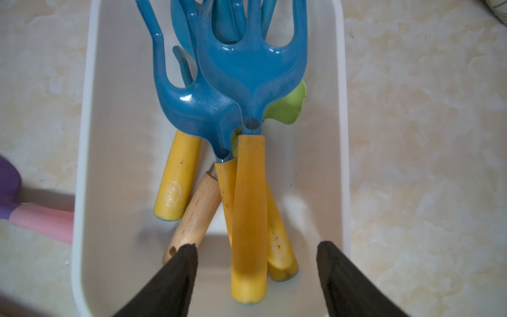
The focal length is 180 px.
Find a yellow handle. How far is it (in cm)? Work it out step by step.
Position in the image: (175, 189)
Endpoints: (163, 173), (192, 181)
Span in the image = sqrt((192 - 163)**2 + (181 - 173)**2) = 30 px
True span ~ 2.3 cm
Distance = focal length * true span / span in the image = 180 * 2.3 / 30 = 13.8 cm
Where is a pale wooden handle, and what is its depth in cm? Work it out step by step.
Position in the image: (205, 201)
Endpoints: (182, 216), (207, 228)
Span in the image = sqrt((207 - 182)**2 + (228 - 216)**2) = 28 px
True span ~ 2.2 cm
Distance = focal length * true span / span in the image = 180 * 2.2 / 28 = 14.1 cm
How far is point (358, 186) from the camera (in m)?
0.18
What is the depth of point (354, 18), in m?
0.19
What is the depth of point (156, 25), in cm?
11.3
